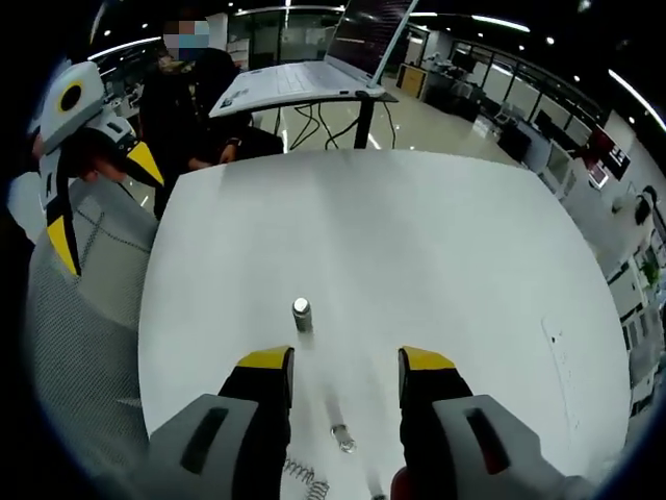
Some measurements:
[INFO] camera-nearest of the point at (190, 397) and the point at (279, 170): the point at (190, 397)
[INFO] 3D dist the point at (190, 397) to the point at (286, 264): 19.3 cm
[INFO] the point at (477, 103) z-depth: 319.1 cm
[INFO] the point at (379, 151)-the point at (357, 319) closer to camera: the point at (357, 319)
[INFO] the point at (379, 151) distance from the point at (376, 230): 23.8 cm
[INFO] the point at (286, 264) depth from viewpoint: 25.6 cm
[INFO] the point at (376, 230) camera range: 30.1 cm
